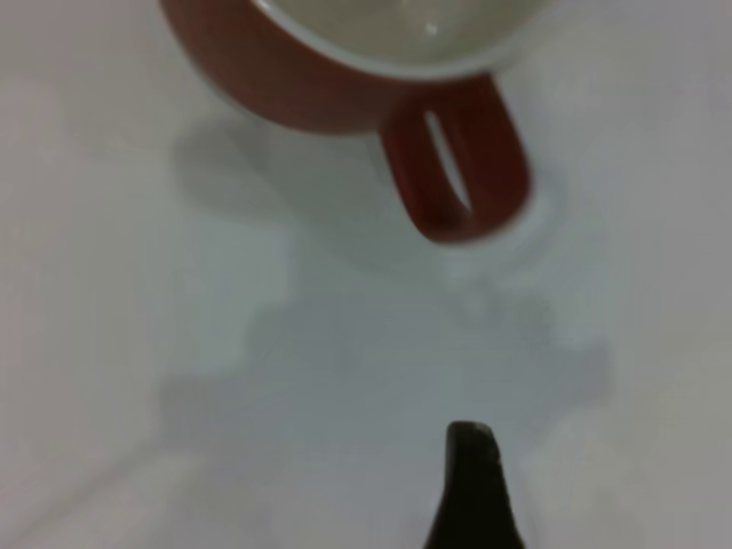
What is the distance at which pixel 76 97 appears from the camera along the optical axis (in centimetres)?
20.3

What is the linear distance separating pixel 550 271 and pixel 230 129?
12.2 centimetres

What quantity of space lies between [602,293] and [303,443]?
12.1cm

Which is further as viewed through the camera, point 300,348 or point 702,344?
point 702,344

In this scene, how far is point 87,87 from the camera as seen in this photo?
20.3 cm

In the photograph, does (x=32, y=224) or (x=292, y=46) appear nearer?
(x=292, y=46)

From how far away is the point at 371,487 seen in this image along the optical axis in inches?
9.66

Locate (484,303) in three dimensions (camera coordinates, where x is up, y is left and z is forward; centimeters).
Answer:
(-0.8, -4.4, 24.6)

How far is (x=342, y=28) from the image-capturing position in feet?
0.713

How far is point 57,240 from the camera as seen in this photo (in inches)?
8.16

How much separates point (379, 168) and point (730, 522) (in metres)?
0.210

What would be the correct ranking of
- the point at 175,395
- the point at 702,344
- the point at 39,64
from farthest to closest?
1. the point at 702,344
2. the point at 175,395
3. the point at 39,64

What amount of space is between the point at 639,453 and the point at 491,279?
9.6 centimetres

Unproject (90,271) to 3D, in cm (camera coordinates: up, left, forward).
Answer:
(0.3, 8.1, 21.1)

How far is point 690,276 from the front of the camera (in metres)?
0.267

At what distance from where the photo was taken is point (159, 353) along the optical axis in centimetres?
22.0

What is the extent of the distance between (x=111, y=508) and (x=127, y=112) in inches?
4.86

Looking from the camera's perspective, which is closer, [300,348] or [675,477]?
[300,348]

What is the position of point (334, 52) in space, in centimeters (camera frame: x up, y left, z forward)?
(4.7, 0.5, 14.3)

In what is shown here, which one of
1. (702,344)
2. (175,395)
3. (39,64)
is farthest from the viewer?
(702,344)

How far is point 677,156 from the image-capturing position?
258 mm

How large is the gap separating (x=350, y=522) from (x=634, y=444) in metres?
0.114

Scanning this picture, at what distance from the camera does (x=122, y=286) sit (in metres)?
0.214
